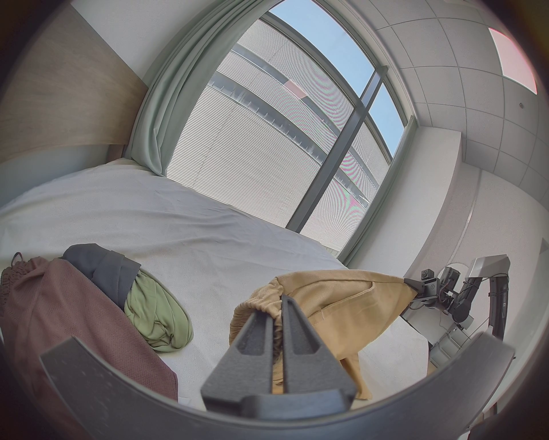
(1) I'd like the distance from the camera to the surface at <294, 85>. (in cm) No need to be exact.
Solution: ~102 cm
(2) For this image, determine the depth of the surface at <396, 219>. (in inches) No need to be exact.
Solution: ~66 in
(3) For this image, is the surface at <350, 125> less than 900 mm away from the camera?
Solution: no
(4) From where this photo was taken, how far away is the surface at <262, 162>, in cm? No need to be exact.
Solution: ~122 cm
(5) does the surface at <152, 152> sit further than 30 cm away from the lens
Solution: yes
